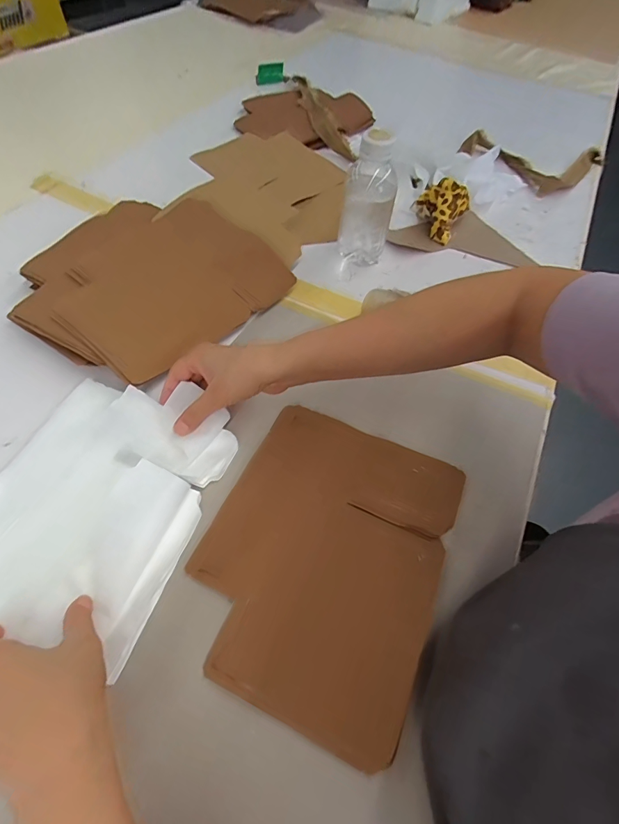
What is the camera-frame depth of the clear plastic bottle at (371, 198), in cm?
52.3
